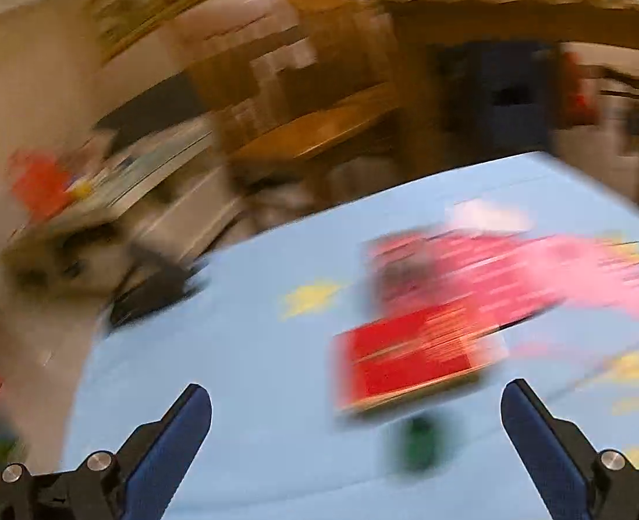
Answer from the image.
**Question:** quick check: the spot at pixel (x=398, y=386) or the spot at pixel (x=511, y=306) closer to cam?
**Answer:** The spot at pixel (x=398, y=386)

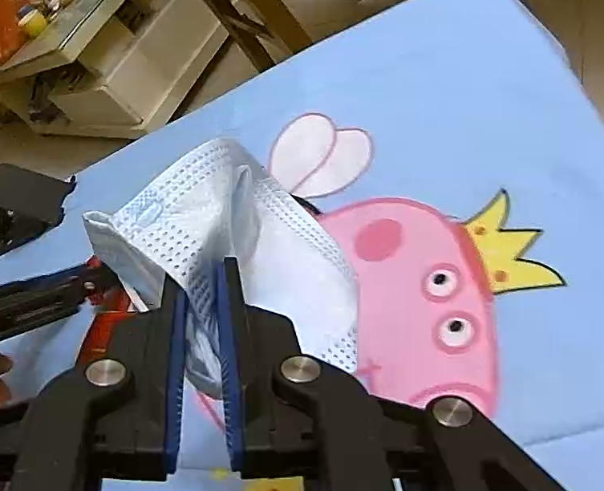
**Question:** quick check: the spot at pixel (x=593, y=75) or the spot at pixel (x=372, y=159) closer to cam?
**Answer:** The spot at pixel (x=372, y=159)

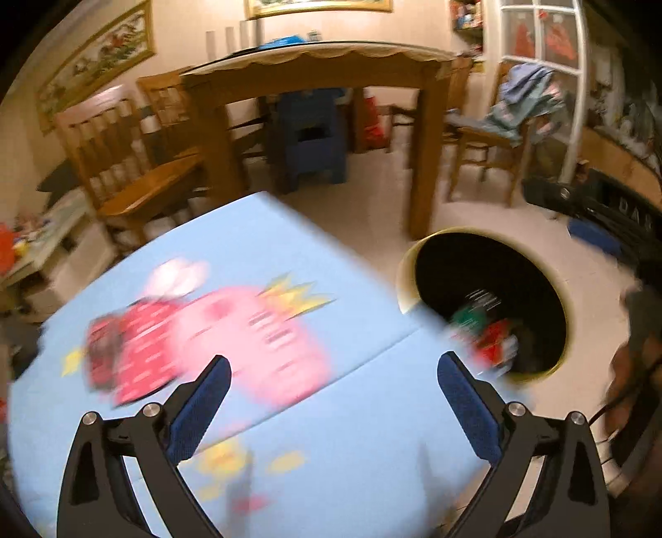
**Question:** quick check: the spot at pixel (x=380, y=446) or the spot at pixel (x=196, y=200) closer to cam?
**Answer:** The spot at pixel (x=380, y=446)

